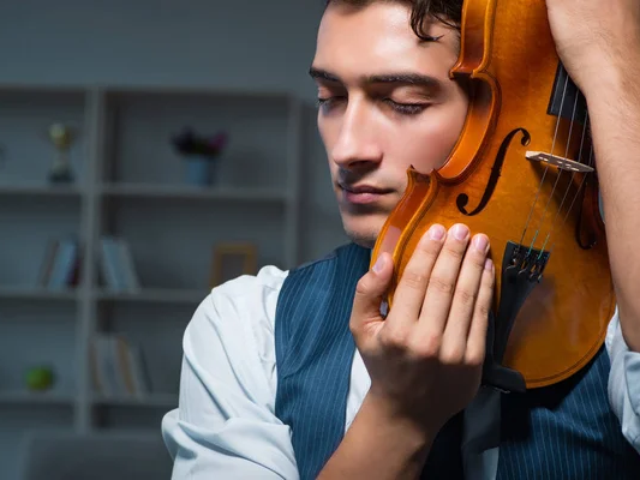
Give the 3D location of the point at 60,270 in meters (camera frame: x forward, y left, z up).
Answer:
(4.82, 1.31, -0.15)

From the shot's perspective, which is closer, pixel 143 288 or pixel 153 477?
pixel 153 477

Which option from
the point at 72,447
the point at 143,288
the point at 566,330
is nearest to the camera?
the point at 566,330

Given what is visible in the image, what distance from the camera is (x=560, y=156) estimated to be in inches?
39.6

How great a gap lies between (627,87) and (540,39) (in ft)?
0.35

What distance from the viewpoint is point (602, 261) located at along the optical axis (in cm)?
104

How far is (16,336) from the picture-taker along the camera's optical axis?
515 cm

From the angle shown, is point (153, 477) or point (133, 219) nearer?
point (153, 477)

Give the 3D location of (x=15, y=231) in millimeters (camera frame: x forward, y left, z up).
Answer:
(5143, 1646, 49)

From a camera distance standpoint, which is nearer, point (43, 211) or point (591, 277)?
point (591, 277)

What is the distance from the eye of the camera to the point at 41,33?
5.21 metres

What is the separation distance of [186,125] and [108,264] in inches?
34.5

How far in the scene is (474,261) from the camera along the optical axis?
36.8 inches

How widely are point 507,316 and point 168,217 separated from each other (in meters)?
4.27

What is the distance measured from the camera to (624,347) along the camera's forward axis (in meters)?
0.98

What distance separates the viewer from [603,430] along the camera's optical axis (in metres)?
1.07

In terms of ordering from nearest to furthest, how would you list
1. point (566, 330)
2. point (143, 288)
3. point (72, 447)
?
1. point (566, 330)
2. point (72, 447)
3. point (143, 288)

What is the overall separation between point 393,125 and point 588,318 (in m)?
0.31

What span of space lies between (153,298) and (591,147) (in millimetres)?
3852

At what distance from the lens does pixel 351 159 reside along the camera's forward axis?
1.10 m

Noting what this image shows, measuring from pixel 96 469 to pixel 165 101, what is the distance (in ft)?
10.5

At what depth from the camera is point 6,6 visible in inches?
205

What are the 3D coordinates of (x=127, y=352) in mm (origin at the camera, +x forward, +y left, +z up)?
(4753, 958, -560)
